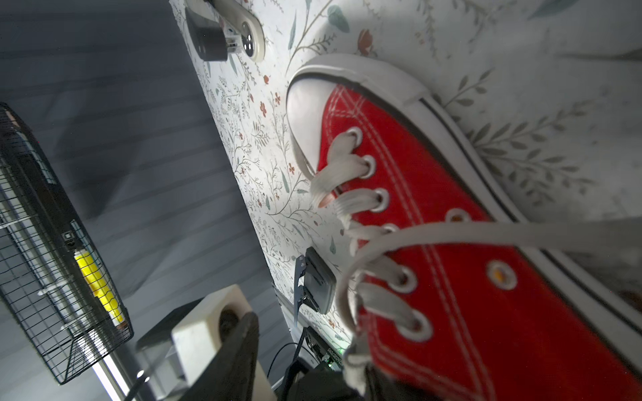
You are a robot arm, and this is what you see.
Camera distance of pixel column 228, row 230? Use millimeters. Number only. 589
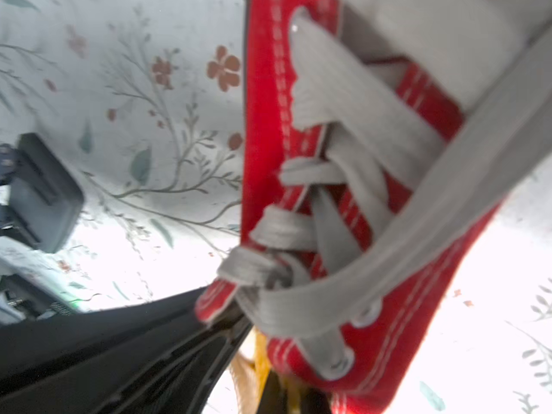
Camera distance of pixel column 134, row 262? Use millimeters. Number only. 234
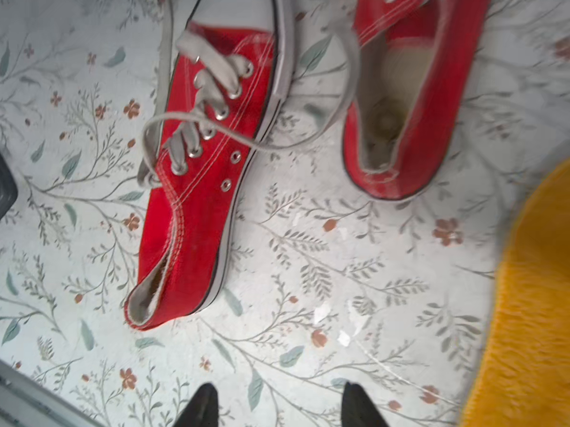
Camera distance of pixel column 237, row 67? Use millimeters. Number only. 209
